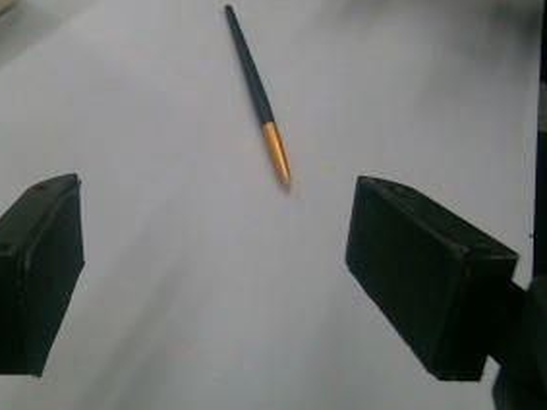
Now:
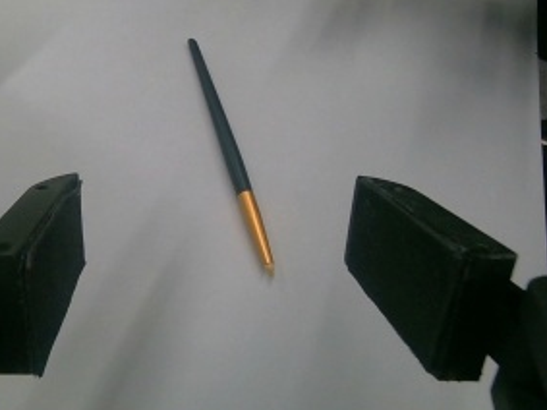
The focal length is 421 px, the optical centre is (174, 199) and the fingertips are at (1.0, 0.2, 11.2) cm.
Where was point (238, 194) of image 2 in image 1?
[262, 126]
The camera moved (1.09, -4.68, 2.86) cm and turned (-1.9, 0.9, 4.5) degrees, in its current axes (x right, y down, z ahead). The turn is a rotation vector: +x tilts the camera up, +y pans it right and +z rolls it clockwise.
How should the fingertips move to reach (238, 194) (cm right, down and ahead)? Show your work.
Match in image 1: (262, 126)
Lens distortion: small
Corrected for the turn = (262, 126) rotated by (1.9, -0.9, -4.5) degrees = (249, 105)
Shift in y = 105 - 194 = -89 px
Pixels from centre = 105 - 199 = -94 px
Depth = (focal length * move down - pixels from centre * move ahead) / shift = (421 * (-4.68) - (-94) * 2.86) / (-89) = (-1970.28 - (-268.84)) / (-89) = -1701.44 / (-89) = 19.1 cm
Right of the camera = (x - centre x) * depth / focal length = (238 - 174) * 19.1 / 421 = 2.9 cm
Down from the camera = (y - centre y) * depth / focal length = (194 - 199) * 19.1 / 421 = -0.2 cm
From the fingertips = (right, down, depth) - fingertips = (2.9, -0.2, 19.1) - (1.0, 0.2, 11.2) = (1.9, -0.4, 7.9) cm
Between the fingers? no
